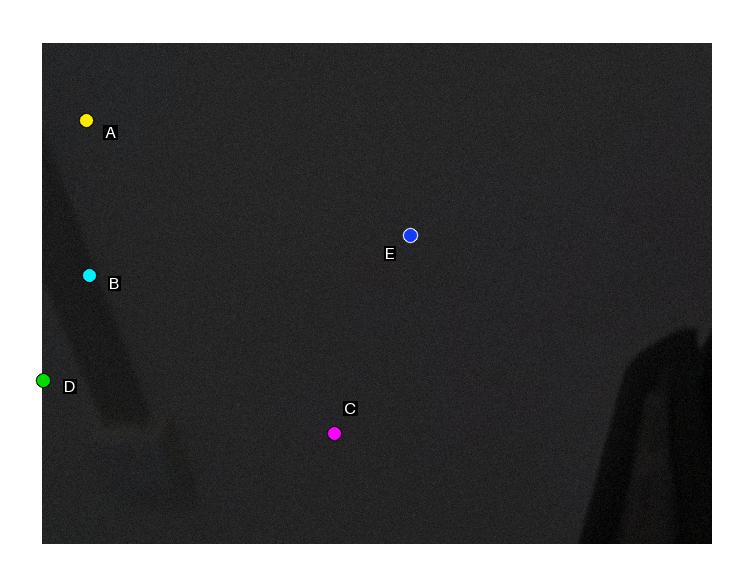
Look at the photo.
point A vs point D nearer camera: point A
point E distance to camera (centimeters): 78.5
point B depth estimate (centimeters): 83.8
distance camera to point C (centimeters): 90.1
